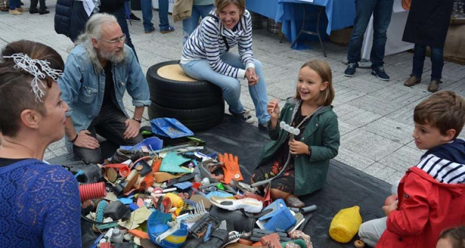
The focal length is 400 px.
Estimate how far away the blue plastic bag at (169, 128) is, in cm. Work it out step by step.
Endpoints: (150, 126), (193, 132)
Actual span ≈ 37.4 cm
Apparent span = √((193 - 150)² + (132 - 126)²) = 43 px
Depth = focal length × actual span / apparent span = 400 × 37.4 / 43 = 347.9 cm
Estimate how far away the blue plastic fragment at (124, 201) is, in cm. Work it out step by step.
Endpoints: (117, 200), (132, 201)
Actual span ≈ 10.0 cm
Apparent span = √((132 - 117)² + (201 - 200)²) = 15 px
Depth = focal length × actual span / apparent span = 400 × 10.0 / 15 = 266.7 cm
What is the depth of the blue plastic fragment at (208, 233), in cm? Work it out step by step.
Endpoints: (211, 223), (204, 242)
Actual span ≈ 10.5 cm
Apparent span = √((211 - 204)² + (242 - 223)²) = 20 px
Depth = focal length × actual span / apparent span = 400 × 10.5 / 20 = 210.0 cm
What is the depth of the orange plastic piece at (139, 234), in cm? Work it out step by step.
Endpoints: (128, 230), (148, 238)
Actual span ≈ 12.8 cm
Apparent span = √((148 - 128)² + (238 - 230)²) = 22 px
Depth = focal length × actual span / apparent span = 400 × 12.8 / 22 = 232.7 cm
